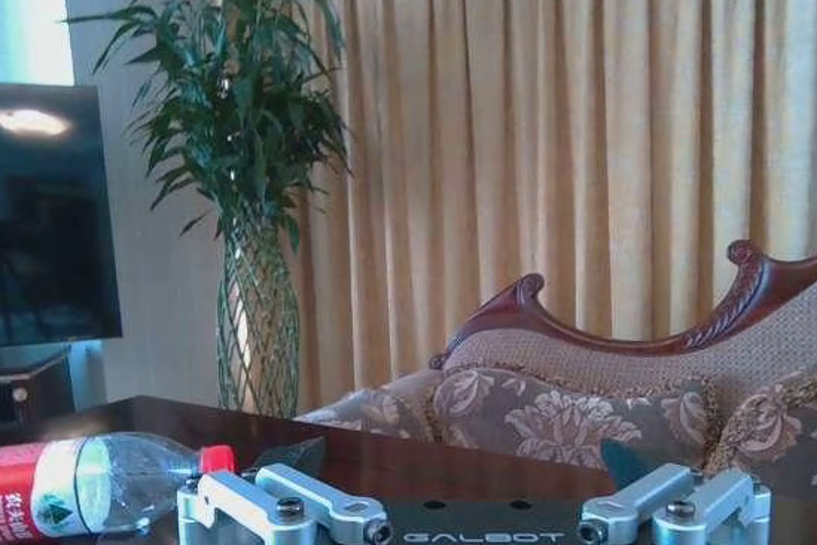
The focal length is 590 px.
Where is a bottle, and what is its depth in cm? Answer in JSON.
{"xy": [103, 483], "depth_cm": 37.0}
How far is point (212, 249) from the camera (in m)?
2.856
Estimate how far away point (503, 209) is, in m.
2.292
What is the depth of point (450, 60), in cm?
230.9
